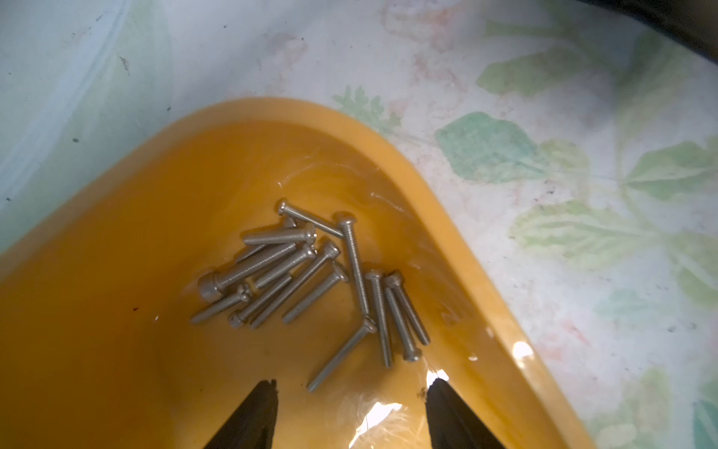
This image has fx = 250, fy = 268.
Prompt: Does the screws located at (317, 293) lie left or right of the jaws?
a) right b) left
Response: b) left

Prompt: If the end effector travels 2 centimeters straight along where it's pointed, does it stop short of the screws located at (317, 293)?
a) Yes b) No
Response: a) Yes

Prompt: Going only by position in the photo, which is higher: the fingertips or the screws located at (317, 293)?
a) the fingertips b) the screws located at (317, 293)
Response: b) the screws located at (317, 293)

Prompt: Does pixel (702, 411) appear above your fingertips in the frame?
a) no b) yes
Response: a) no

